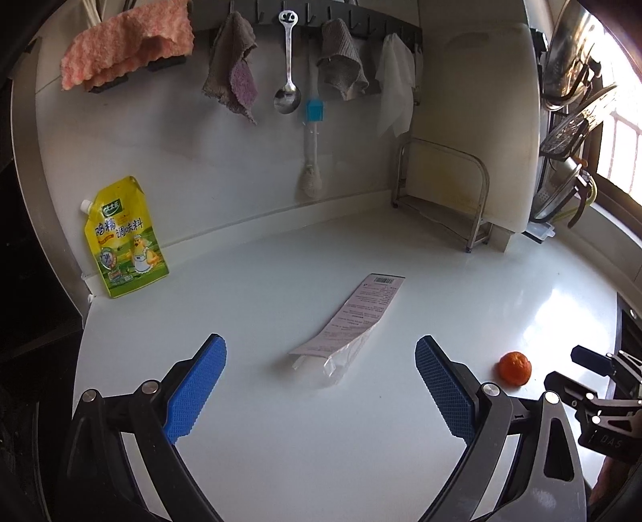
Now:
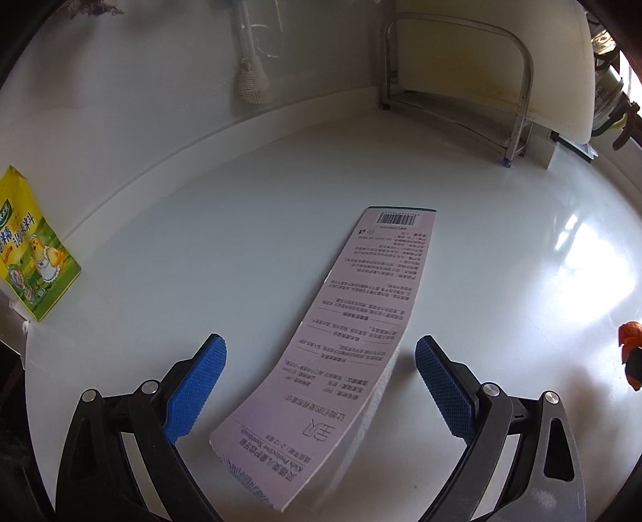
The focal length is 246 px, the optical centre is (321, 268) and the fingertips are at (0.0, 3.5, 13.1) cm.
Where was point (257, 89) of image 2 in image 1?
[314, 187]
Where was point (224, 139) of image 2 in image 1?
[287, 215]
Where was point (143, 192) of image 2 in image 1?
[227, 236]
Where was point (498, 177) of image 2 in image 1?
[460, 260]
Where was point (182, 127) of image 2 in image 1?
[263, 201]
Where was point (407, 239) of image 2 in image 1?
[386, 289]
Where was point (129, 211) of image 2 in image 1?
[215, 246]
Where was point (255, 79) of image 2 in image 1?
[314, 180]
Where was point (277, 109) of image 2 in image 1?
[324, 201]
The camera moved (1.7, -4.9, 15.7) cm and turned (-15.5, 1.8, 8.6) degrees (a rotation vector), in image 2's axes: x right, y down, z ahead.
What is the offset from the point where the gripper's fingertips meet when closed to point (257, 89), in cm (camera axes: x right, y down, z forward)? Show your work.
Match in image 1: (314, 187)
Lens distortion: too large to triangulate
Depth ≈ 21.6 cm
Right of the camera ≈ -7.2 cm
Down from the camera ≈ -20.2 cm
From the fingertips = (right, down, depth) − fingertips = (-7.2, -20.2, 21.6) − (0.0, 3.5, 13.1) = (-7.2, -23.7, 8.5) cm
If I closed now, would that point be between the fingertips? no
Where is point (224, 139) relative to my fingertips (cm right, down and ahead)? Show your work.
Match in image 1: (287, 215)
Lens distortion: too large to triangulate
Depth ≈ 24.2 cm
Right of the camera ≈ -11.3 cm
Down from the camera ≈ -15.1 cm
From the fingertips = (right, down, depth) − fingertips = (-11.3, -15.1, 24.2) − (0.0, 3.5, 13.1) = (-11.3, -18.6, 11.1) cm
If I closed now, would that point be between the fingertips? no
